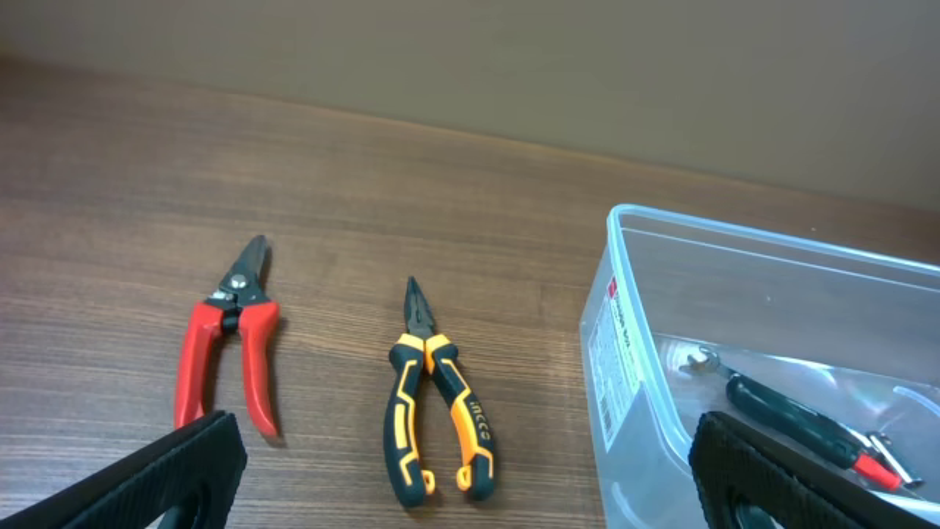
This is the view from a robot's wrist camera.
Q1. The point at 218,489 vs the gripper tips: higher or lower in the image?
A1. lower

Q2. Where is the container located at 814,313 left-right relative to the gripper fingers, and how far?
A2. right 24.6 cm

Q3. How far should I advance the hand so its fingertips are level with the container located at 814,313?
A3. about 21.9 cm

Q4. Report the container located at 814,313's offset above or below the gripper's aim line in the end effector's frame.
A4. down 10.8 cm

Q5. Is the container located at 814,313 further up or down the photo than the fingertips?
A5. up

